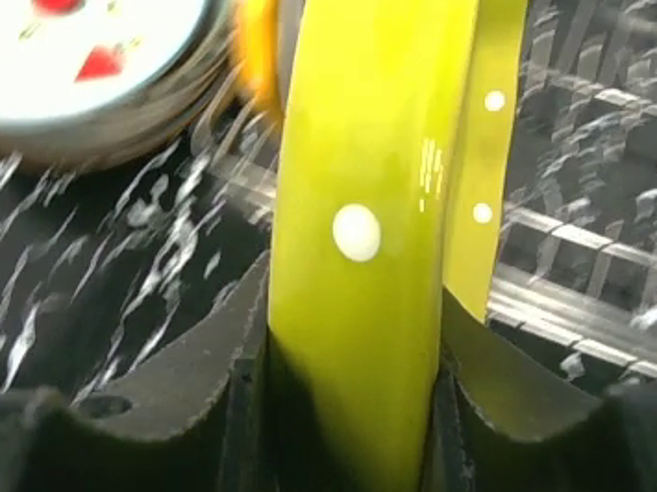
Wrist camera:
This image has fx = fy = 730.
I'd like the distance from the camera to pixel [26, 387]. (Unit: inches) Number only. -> 17.1
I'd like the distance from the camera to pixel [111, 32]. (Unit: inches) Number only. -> 18.2
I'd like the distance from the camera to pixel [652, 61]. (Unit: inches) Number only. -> 20.0
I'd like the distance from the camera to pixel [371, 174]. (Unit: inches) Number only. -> 3.5
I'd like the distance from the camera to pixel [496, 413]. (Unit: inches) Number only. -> 2.8
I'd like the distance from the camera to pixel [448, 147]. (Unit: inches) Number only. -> 3.4
